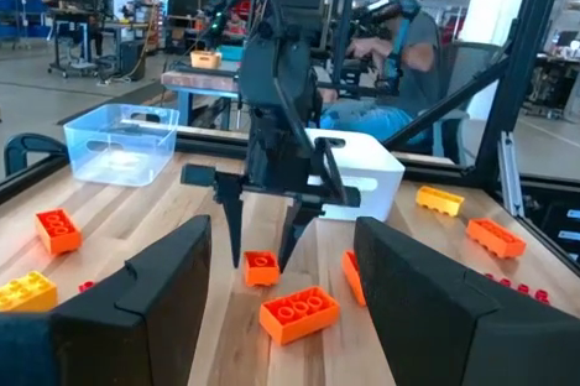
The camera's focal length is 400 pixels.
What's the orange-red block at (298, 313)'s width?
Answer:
~1.4 inches
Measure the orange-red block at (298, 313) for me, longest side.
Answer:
~2.7 inches
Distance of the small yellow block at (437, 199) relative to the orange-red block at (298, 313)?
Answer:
~15.3 inches
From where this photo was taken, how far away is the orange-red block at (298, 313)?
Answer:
~13.6 inches
